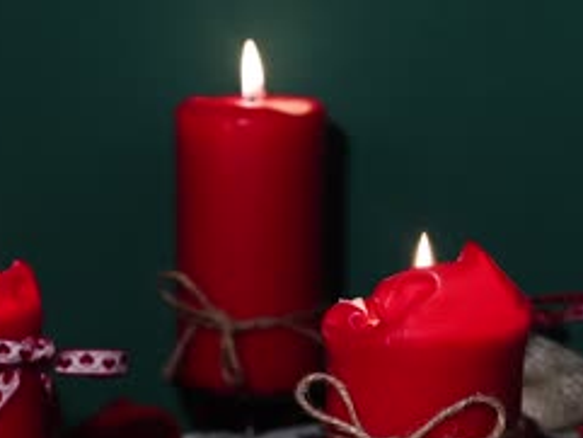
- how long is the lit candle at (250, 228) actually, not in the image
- around 135 mm
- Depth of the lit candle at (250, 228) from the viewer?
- 908 mm or so.
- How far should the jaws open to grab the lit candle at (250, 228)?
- Roughly 55 mm.
